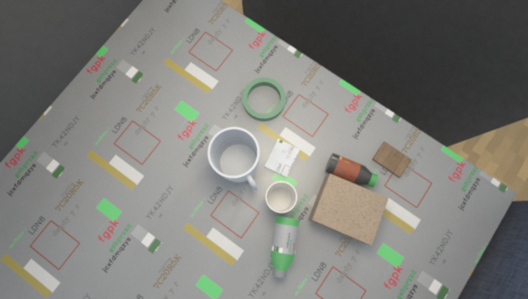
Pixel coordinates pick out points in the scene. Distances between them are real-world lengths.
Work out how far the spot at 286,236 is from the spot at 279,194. 9.9 centimeters
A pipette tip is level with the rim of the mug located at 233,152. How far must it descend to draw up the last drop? 12.1 centimeters
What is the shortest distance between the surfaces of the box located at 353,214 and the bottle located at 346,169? 0.7 centimeters
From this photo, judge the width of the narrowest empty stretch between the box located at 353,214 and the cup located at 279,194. 4.5 centimeters
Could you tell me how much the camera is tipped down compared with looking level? 79 degrees
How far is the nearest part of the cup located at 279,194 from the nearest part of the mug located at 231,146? 1.9 centimeters
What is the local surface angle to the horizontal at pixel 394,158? 0 degrees
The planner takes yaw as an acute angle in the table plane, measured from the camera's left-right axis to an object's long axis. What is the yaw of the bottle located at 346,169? 23 degrees
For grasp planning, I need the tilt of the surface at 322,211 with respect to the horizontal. 0 degrees
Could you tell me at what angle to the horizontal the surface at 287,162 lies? 0 degrees
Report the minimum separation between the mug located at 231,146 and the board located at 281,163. 1.4 centimeters
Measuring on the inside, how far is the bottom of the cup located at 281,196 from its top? 8.6 centimeters
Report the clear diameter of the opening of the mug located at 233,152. 8.9 centimeters
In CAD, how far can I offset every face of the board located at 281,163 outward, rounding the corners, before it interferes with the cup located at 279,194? 2.2 centimeters
